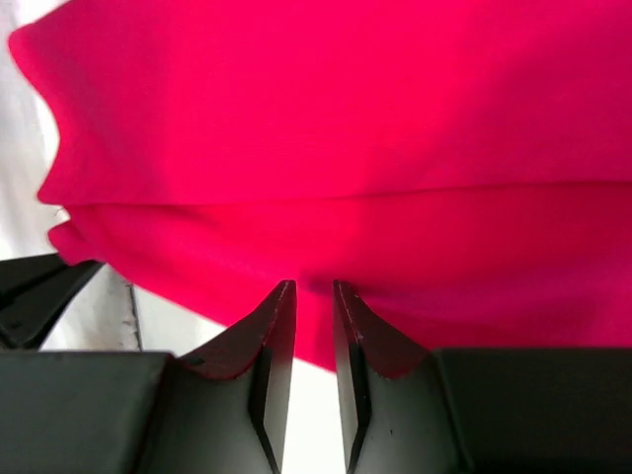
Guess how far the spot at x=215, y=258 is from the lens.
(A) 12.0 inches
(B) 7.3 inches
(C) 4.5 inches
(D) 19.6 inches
(B) 7.3 inches

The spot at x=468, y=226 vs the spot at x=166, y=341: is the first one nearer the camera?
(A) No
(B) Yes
(B) Yes

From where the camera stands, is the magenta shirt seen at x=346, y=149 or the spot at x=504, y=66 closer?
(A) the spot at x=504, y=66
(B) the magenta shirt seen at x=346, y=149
(A) the spot at x=504, y=66

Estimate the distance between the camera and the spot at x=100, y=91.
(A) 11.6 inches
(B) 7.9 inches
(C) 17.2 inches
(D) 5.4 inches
(B) 7.9 inches

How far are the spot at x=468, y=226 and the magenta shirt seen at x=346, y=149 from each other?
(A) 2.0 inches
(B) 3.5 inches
(A) 2.0 inches

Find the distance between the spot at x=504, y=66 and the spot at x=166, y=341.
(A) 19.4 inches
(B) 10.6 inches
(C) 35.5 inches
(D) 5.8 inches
(B) 10.6 inches

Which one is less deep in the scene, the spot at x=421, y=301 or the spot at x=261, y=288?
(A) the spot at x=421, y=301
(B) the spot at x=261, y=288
(A) the spot at x=421, y=301

